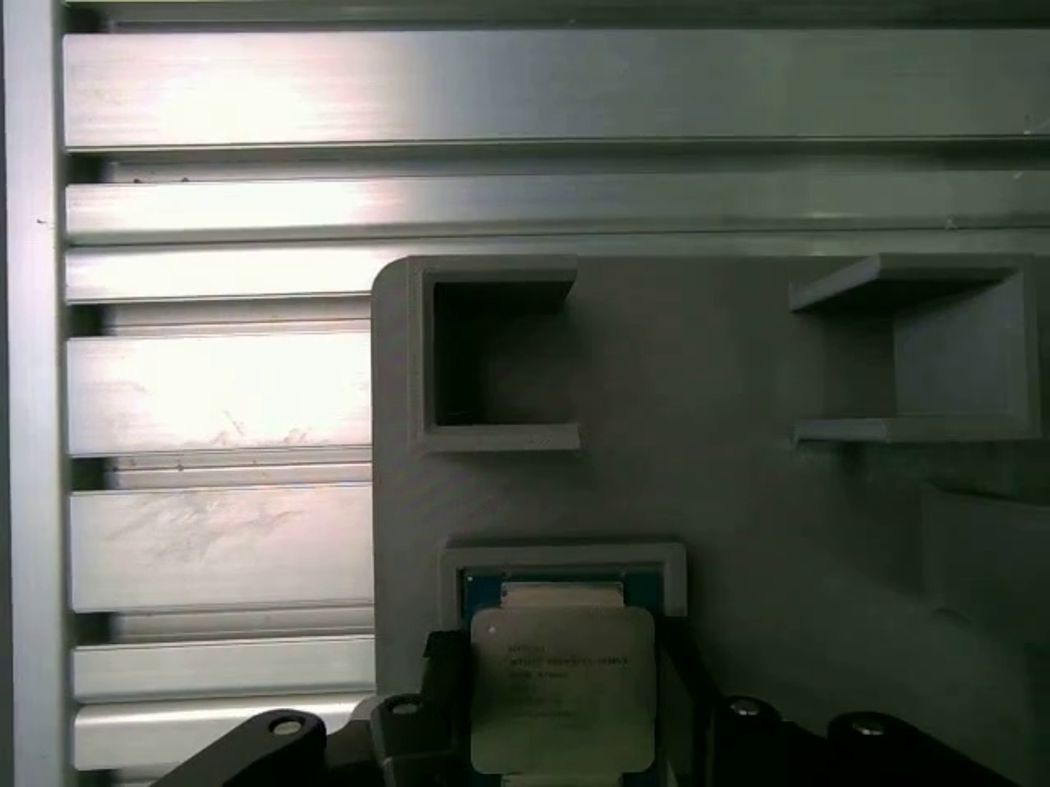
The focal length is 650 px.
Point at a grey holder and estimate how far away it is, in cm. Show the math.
Position in the image: (931, 332)
Edges: (827, 350), (1035, 345)
Span in pixels = √((1035 - 827)² + (350 - 345)²) = 208 px
Actual span ≈ 4.6 cm
Depth = focal length · actual span / span in pixels = 650 · 4.6 / 208 = 14.4 cm
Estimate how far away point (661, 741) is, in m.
0.149
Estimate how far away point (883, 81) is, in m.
0.178
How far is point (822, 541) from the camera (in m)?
0.167
